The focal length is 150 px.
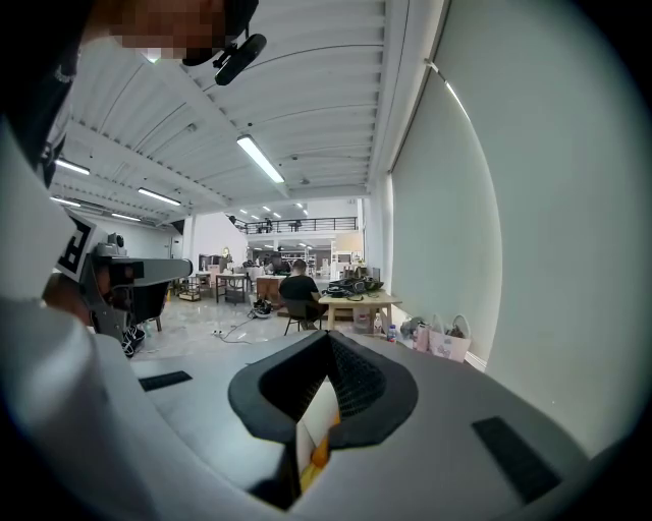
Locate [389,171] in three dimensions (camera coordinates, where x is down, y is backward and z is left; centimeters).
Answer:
(-133.6, -214.9, -96.4)

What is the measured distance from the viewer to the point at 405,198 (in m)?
1.66

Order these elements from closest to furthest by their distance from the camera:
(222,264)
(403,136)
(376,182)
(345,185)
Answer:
(403,136) < (376,182) < (345,185) < (222,264)

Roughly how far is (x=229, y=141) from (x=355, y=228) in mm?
3839

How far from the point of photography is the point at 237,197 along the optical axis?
3669mm

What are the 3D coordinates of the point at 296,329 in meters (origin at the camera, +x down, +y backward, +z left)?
(1.187, -2.346, 0.508)

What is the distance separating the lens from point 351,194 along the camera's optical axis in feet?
10.75

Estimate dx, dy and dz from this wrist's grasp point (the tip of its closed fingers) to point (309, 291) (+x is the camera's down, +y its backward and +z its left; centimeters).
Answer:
(36.9, -170.8, 22.1)

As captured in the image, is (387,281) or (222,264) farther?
(222,264)

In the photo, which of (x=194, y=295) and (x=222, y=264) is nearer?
(x=194, y=295)

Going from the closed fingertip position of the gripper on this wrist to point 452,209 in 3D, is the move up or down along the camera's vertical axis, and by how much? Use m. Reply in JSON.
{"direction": "up", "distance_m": 0.366}

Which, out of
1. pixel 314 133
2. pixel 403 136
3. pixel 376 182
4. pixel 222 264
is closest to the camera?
pixel 403 136

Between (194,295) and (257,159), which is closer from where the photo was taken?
(257,159)

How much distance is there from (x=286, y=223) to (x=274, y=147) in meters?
2.62

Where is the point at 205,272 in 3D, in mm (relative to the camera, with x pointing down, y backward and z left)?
(468, -3847, 3633)

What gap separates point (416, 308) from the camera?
56.16 inches

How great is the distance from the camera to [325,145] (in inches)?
79.44

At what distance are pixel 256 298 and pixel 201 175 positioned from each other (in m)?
2.97

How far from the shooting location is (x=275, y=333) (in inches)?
85.84

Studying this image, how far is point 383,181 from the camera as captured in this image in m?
2.21

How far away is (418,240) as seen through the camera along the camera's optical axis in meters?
1.41

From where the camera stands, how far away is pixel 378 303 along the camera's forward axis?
1368mm

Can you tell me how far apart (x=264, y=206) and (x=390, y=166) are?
309.3 centimetres

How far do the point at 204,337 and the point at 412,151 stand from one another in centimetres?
352.4

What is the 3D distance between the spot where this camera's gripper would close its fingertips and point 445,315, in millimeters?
1267

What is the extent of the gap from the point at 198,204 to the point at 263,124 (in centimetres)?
373.1

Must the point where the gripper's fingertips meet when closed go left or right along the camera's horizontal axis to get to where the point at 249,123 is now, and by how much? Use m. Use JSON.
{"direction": "left", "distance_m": 0.998}
